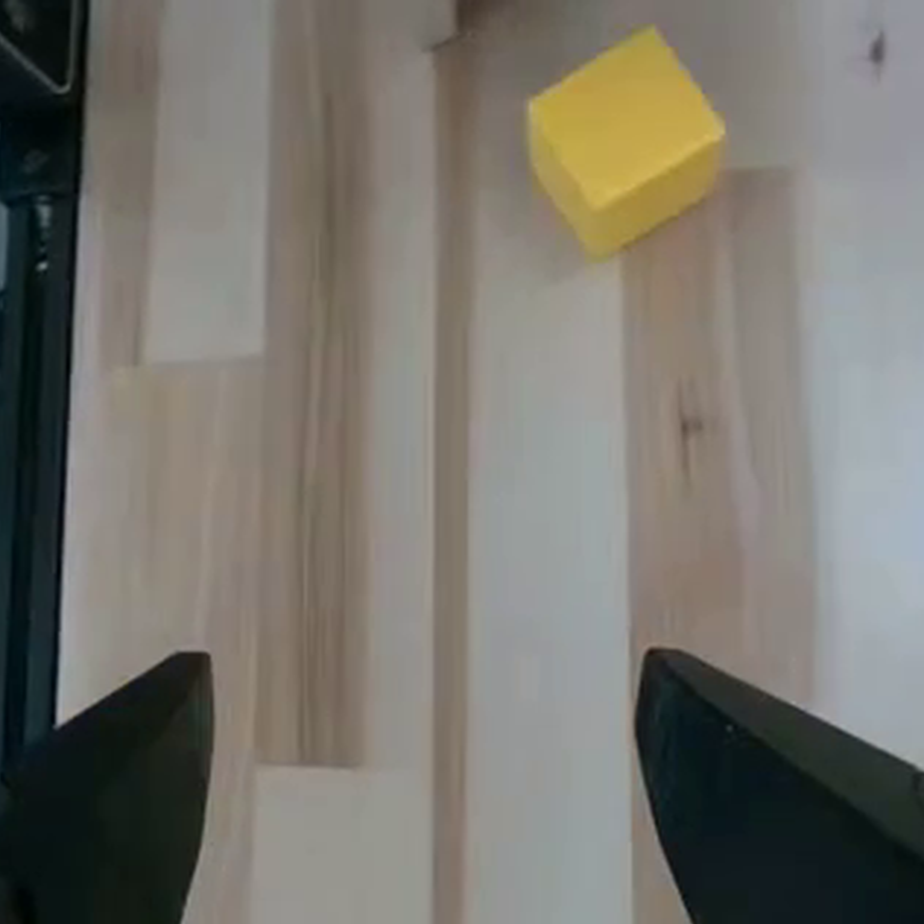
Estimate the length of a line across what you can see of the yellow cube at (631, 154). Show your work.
Physical size ≈ 4.0 cm
Opposite edges: (576, 68), (672, 218)
Size in the image = √((672 − 576)² + (218 − 68)²) = 178 px
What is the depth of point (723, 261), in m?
0.213
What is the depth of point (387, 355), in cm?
23.1
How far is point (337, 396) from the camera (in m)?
0.234
